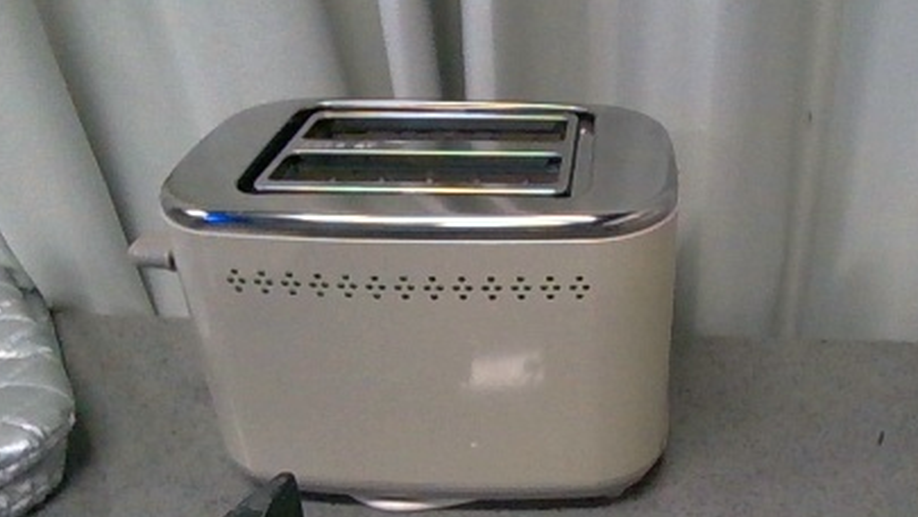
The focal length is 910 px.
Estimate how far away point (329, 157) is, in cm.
46.4
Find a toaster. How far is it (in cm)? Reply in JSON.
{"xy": [431, 284], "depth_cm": 41.3}
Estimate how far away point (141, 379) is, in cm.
60.5
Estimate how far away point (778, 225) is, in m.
0.642
